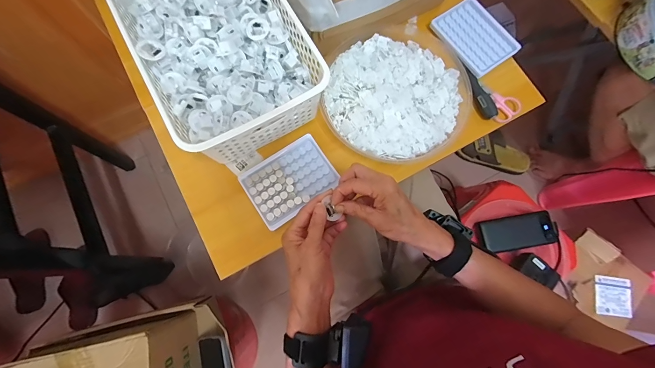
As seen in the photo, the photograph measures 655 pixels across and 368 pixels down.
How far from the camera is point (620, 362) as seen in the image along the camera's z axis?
0.699ft

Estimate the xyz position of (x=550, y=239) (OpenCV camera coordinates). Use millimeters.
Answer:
(477, 120, 638)

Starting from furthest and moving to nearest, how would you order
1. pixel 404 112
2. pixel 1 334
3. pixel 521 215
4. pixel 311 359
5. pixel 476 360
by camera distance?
pixel 1 334, pixel 521 215, pixel 404 112, pixel 311 359, pixel 476 360

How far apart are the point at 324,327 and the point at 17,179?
1.100 metres

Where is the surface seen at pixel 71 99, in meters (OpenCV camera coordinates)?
(-0.686, -0.226, 0.800)

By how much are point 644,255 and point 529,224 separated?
774 millimetres

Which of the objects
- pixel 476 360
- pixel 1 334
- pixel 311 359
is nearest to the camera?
pixel 476 360

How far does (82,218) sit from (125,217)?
36.2cm

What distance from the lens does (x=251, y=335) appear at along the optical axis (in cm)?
79.7

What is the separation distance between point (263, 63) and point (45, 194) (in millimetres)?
978

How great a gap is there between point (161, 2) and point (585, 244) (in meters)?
1.066

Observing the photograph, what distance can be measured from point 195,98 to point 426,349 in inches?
16.66

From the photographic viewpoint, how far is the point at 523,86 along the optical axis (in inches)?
20.73

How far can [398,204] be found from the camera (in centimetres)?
34.3

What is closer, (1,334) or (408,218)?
(408,218)

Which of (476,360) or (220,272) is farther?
(220,272)

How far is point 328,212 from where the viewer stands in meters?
0.377

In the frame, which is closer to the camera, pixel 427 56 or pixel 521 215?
pixel 427 56

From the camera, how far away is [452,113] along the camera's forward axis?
0.470 meters

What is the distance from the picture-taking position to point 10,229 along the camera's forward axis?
0.439 m

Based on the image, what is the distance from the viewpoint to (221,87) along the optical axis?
0.392 metres

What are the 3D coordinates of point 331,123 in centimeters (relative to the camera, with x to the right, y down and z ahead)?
(0.7, -9.4, 46.1)

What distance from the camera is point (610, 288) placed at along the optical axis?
758mm
